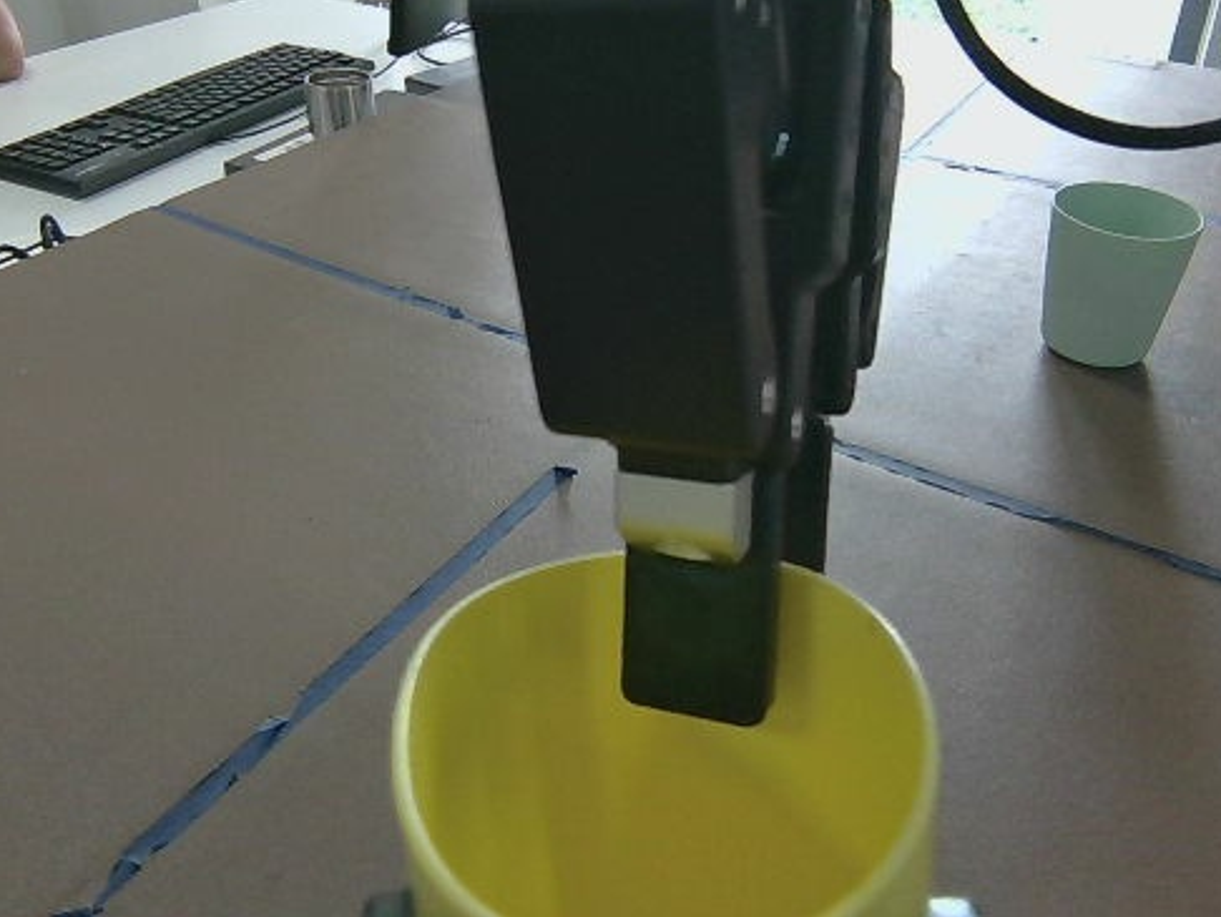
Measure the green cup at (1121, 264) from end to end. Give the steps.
True size: about 9.8 cm
Endpoints: (1110, 365), (1130, 187)
Size in pixels = sqrt((1130 - 1110)^2 + (365 - 187)^2) = 179 px
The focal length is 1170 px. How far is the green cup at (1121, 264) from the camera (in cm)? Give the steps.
Depth = focal length * true size / size in pixels = 1170 * 9.8 / 179 = 64.1 cm
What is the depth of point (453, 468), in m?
0.549
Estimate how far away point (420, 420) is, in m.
0.584
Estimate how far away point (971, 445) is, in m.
0.570
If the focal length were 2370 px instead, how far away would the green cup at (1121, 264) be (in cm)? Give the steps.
Depth = focal length * true size / size in pixels = 2370 * 9.8 / 179 = 129.8 cm
